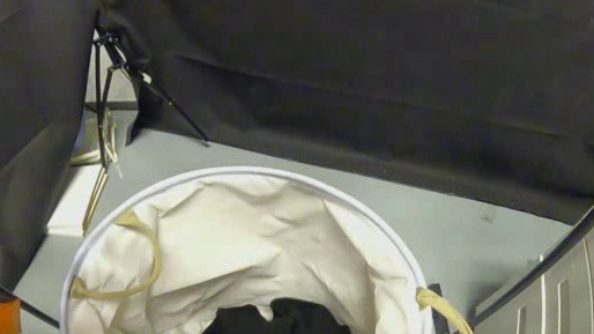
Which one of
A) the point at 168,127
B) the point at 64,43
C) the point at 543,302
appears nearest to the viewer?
the point at 543,302

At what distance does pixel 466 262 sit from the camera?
0.854m

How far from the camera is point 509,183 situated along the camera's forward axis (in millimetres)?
935

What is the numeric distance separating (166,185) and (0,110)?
0.697m

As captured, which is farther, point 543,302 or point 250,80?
point 250,80

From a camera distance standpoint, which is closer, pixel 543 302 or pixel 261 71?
pixel 543 302

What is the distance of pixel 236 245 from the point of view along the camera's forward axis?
50.7 cm

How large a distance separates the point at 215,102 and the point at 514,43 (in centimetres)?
78.7

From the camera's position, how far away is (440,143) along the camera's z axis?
92.3 cm

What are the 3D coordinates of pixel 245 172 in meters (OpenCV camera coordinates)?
(-0.066, 0.008, 0.469)

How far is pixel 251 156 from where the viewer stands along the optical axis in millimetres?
1057

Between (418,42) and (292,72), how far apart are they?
1.035 feet

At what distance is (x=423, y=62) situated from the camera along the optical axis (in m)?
0.785

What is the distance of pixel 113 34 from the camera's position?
0.857 meters

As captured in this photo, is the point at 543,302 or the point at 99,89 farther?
the point at 99,89

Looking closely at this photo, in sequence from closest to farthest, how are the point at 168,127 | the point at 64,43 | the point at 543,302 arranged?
the point at 543,302, the point at 64,43, the point at 168,127

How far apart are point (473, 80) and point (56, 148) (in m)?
1.118

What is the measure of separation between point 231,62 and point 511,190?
2.822 ft

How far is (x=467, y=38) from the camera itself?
711 millimetres

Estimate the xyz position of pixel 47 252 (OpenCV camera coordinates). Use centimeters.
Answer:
(-76.6, 28.7, 92.3)

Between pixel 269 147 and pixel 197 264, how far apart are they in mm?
604

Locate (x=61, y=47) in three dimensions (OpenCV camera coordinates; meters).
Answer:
(-0.621, -0.386, 0.807)

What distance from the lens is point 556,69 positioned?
685 millimetres
